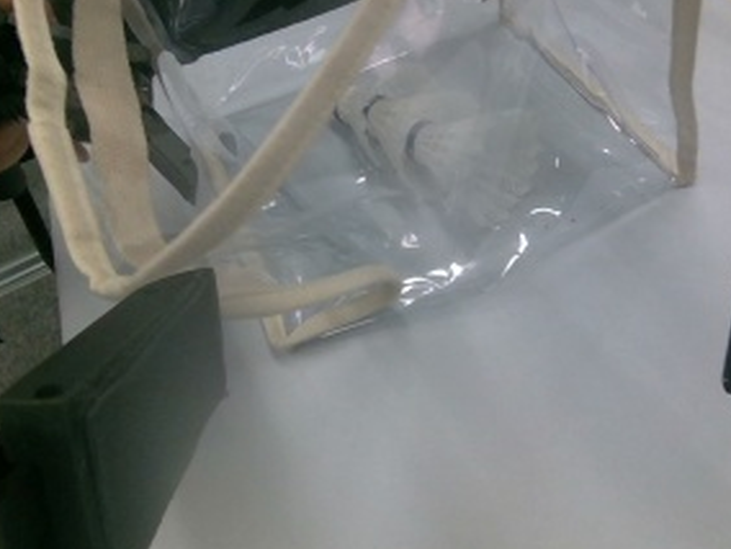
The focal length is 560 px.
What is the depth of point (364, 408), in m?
0.257
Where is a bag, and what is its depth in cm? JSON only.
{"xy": [395, 143], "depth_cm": 36.1}
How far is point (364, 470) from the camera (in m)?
0.241
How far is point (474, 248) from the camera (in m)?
0.303
